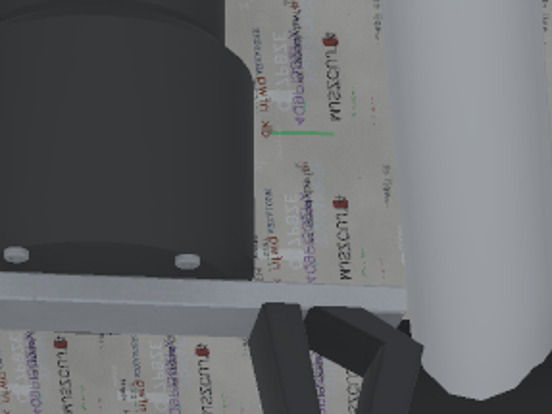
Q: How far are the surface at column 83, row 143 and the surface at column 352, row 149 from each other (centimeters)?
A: 50.9 centimetres
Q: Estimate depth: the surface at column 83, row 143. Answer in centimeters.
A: 41.5 centimetres
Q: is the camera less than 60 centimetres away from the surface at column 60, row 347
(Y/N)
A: N
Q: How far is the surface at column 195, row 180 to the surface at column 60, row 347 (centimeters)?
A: 59.0 centimetres
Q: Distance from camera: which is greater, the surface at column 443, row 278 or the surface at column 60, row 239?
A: The surface at column 443, row 278
